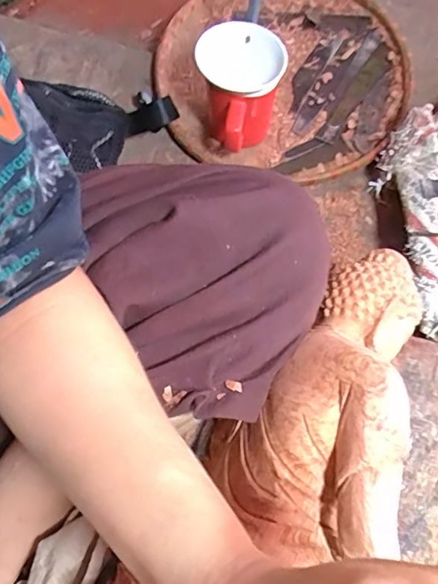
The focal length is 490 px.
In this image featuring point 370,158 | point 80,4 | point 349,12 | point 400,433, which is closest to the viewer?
point 400,433

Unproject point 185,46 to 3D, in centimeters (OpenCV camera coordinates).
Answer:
(-4.3, -31.3, 62.3)

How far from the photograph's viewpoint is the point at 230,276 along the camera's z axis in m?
0.279

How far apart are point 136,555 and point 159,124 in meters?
0.476

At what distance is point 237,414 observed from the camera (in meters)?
0.291

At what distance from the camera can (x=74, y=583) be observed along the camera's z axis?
326 mm

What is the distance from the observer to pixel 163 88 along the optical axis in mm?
587

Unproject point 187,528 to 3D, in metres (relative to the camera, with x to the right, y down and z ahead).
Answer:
(-0.010, 0.079, 0.166)

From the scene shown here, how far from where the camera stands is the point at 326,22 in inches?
26.80

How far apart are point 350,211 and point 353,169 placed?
4.9 cm

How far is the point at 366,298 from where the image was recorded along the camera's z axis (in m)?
0.337

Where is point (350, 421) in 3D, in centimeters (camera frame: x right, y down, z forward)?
(7.2, 7.1, 26.8)

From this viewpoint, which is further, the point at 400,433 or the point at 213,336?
the point at 213,336

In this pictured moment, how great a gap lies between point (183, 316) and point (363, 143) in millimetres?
383

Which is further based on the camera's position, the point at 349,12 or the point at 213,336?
the point at 349,12

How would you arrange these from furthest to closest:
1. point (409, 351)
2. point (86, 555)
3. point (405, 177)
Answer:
point (405, 177) > point (409, 351) > point (86, 555)

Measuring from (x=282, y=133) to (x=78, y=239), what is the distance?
1.251ft

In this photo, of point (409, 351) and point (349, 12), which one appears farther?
point (349, 12)

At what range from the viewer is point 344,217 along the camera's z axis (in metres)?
0.546

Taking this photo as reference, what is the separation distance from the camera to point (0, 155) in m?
0.229

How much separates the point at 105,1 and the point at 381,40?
41.1cm

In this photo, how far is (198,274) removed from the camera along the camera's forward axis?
0.280 metres

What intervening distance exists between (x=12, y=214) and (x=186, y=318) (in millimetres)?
108
